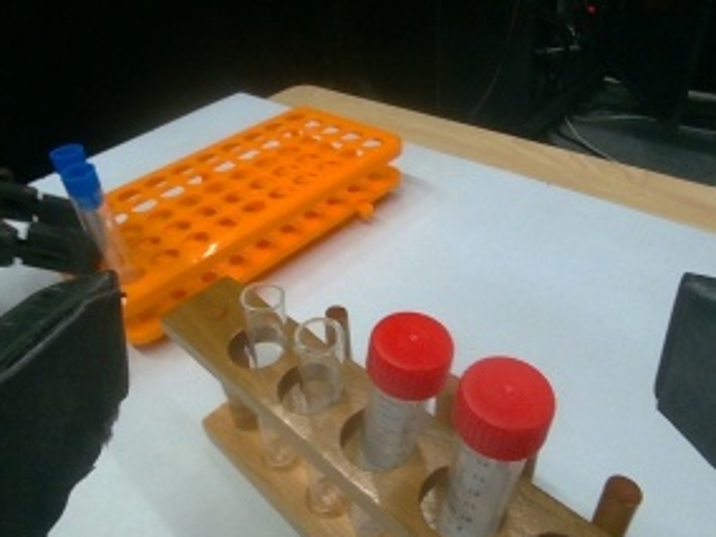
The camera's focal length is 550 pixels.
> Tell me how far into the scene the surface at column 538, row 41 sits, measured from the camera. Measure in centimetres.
It's about 158.1 cm away.
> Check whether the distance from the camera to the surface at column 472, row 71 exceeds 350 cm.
no
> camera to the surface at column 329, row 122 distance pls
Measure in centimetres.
Looks like 44.7 cm.
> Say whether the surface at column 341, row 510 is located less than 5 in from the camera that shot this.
no
